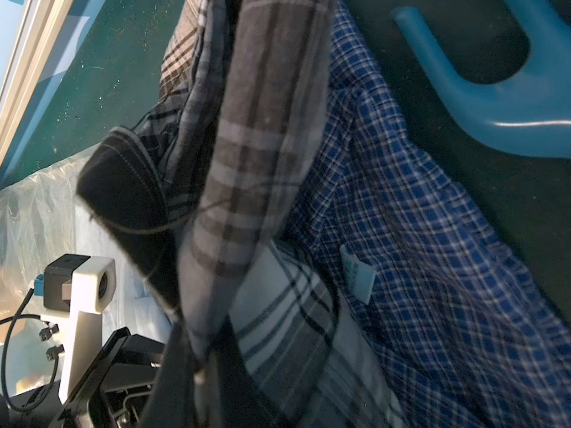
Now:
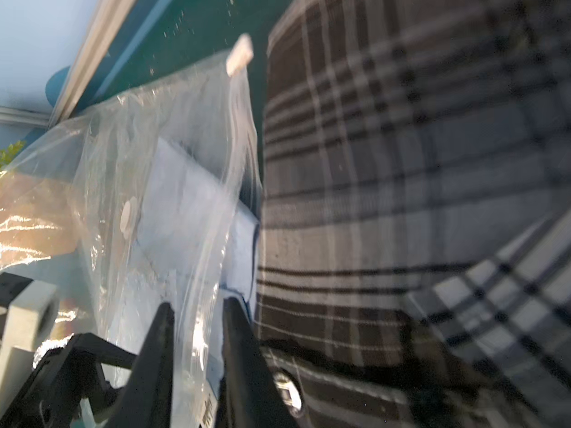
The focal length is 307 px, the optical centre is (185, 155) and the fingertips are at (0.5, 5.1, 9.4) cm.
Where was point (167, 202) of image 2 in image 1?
[94, 248]
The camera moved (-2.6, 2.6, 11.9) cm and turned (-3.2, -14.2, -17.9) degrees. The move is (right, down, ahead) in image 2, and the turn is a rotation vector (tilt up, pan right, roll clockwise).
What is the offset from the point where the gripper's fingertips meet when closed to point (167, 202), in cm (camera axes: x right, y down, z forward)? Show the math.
In image 1: (94, 248)
Lens distortion: small, but non-square pixels can throw off triangulation
Estimated depth: about 33.2 cm
Right of the camera: about -2.0 cm
Down from the camera: about 4.8 cm
From the fingertips = (right, down, depth) - fingertips = (-2.0, 4.8, 33.2) - (0.5, 5.1, 9.4) = (-2.5, -0.3, 23.8) cm
Would the fingertips close on that exact spot? no
